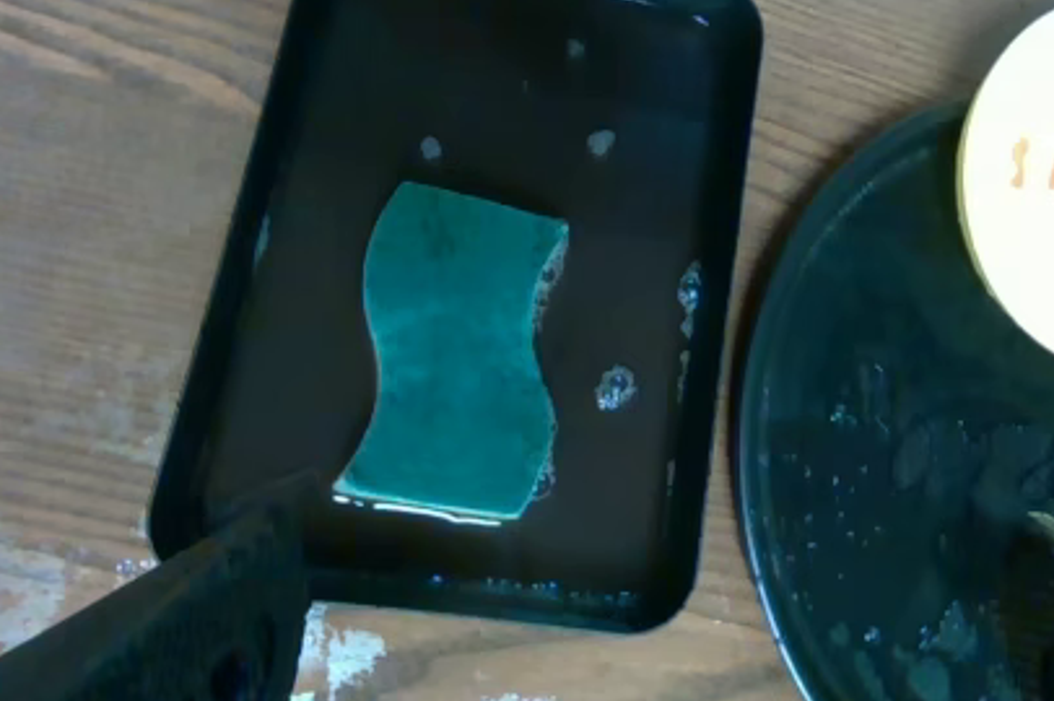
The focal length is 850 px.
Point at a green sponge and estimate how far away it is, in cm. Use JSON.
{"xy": [453, 351], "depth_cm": 31.9}
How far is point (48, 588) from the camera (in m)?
0.28
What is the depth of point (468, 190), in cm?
34.8
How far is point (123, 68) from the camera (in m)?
0.33
